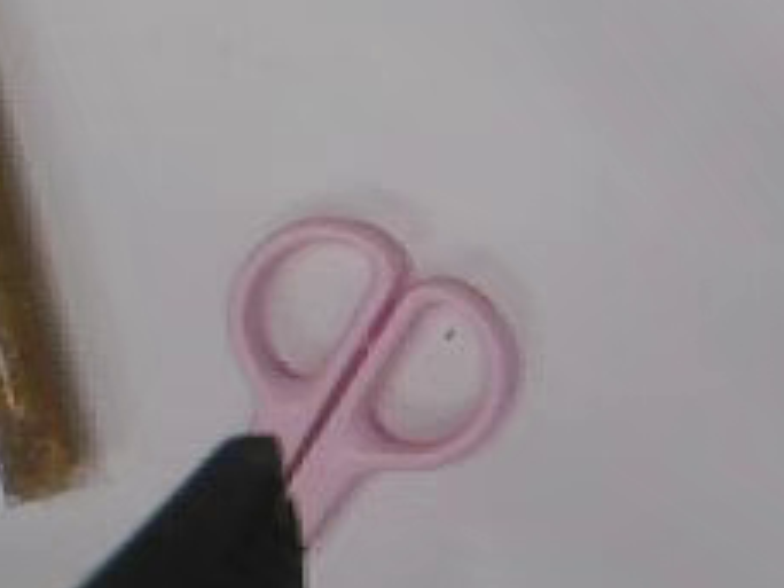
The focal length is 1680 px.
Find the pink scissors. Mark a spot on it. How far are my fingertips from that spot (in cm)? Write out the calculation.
Where the fingertips would meet: pixel (592, 478), depth: about 12.1 cm
Pink scissors: pixel (321, 414), depth: about 30.3 cm
Forward = object depth - fingertip depth = 30.3 - 12.1 = 18.2 cm
Right of the fingertips: about -5.0 cm
Down from the fingertips: about 2.7 cm
Distance = sqrt(forward^2 + right^2 + down^2) = sqrt(18.2^2 + (-5.0)^2 + 2.7^2) = 19.1 cm
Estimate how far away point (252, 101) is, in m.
0.311
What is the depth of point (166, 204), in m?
0.311
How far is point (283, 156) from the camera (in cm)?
31.0
